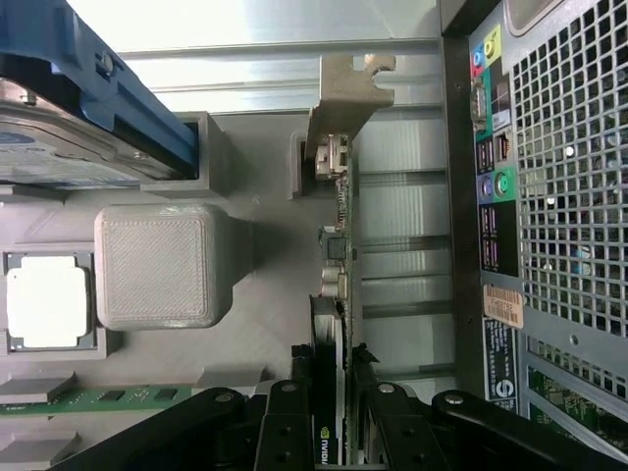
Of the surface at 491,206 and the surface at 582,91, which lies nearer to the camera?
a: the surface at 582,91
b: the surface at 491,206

a: the surface at 582,91

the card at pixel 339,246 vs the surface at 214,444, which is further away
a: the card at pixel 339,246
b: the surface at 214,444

a: the card at pixel 339,246

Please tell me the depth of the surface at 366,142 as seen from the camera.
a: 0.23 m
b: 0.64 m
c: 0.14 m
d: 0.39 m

a: 0.23 m

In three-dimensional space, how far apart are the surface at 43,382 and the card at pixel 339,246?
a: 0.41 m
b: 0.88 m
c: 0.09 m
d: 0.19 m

d: 0.19 m

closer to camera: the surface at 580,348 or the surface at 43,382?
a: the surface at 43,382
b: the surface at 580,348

b: the surface at 580,348

